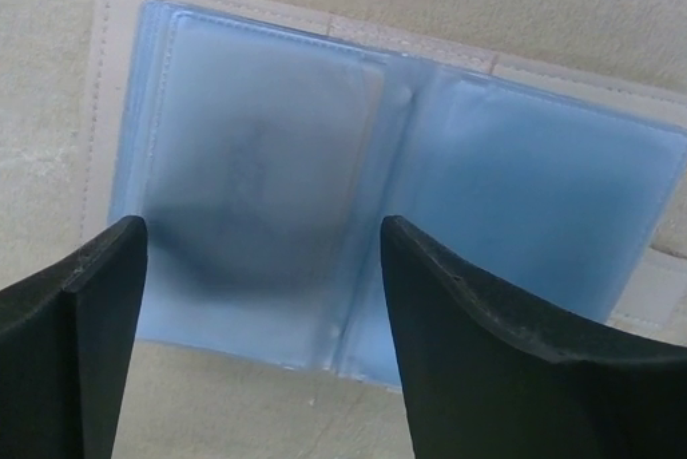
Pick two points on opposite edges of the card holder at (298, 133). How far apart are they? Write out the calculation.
Actual size ≈ 15.0 cm
Edges: (117, 160), (627, 275)
Size in pixels = √((627 - 117)² + (275 - 160)²) = 523 px
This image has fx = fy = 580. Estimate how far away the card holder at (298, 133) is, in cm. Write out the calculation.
Distance from the camera = focal length × actual size / size in pixels = 580 × 15.0 / 523 = 16.6 cm
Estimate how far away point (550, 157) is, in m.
0.157
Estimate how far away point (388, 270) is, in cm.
14.2
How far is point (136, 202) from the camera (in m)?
0.165
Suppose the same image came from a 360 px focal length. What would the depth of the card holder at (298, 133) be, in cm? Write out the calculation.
Distance from the camera = focal length × actual size / size in pixels = 360 × 15.0 / 523 = 10.3 cm
